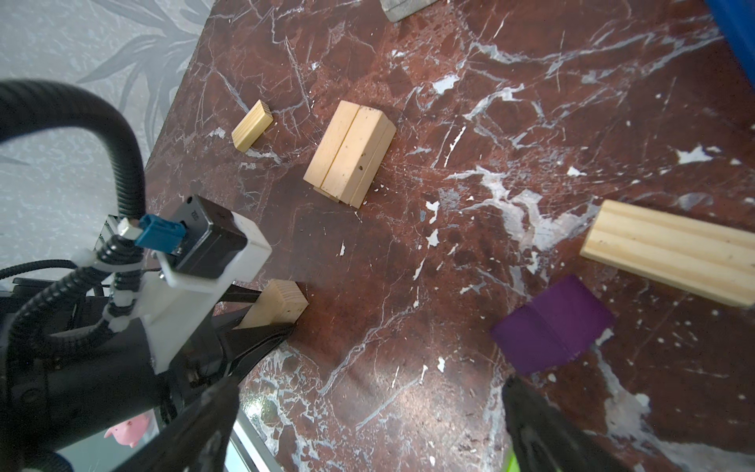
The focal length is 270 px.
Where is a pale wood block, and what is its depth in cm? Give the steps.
Pixel: (281, 302)
Endpoints: (257, 299), (287, 322)
Size in the image = √((287 - 257)² + (322 - 299)²) = 38 px
True size ≈ 3.3 cm
Depth = focal length · true size / size in the image = 270 · 3.3 / 38 = 23.4 cm
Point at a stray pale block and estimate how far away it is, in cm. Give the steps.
Pixel: (258, 118)
Endpoints: (235, 146), (268, 107)
Size in the image = √((268 - 235)² + (146 - 107)²) = 51 px
True size ≈ 6.4 cm
Depth = focal length · true size / size in the image = 270 · 6.4 / 51 = 33.9 cm
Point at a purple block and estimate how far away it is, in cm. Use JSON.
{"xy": [549, 330], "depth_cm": 13.2}
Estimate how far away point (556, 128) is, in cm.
17.5
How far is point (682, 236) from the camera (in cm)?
12.6
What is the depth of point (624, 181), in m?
0.152
